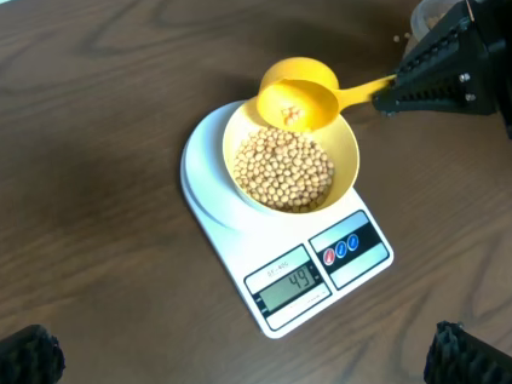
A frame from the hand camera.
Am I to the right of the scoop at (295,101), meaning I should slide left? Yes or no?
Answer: no
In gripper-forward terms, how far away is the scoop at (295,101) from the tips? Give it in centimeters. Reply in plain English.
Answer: The scoop at (295,101) lies ahead of the gripper tips, along the gripper axis, by 25.1 cm.
